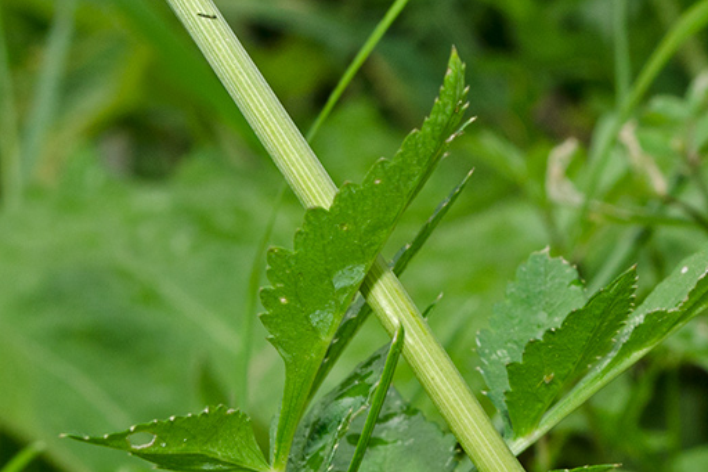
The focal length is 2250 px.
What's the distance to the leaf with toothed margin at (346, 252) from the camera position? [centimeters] 30.0
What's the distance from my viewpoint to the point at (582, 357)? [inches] 12.7
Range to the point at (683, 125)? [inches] 20.1
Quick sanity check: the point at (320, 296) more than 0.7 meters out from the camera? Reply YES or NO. NO
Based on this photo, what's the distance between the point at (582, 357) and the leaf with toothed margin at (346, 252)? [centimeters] 4.1
